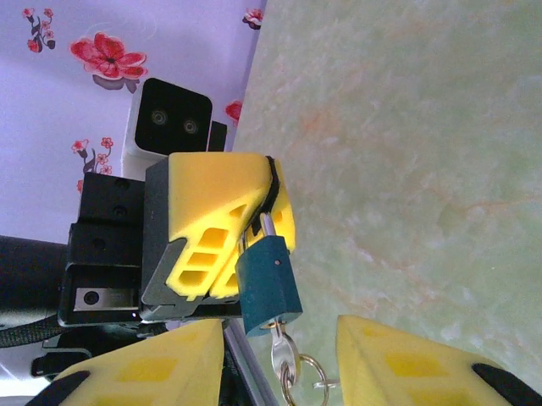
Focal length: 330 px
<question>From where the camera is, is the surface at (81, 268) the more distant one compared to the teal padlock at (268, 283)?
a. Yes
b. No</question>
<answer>a</answer>
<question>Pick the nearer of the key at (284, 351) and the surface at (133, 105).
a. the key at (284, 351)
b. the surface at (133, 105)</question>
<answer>a</answer>
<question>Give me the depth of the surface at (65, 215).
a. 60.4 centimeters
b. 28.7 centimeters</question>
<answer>a</answer>
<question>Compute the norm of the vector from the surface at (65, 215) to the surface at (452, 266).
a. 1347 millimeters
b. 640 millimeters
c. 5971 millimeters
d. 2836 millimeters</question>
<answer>b</answer>
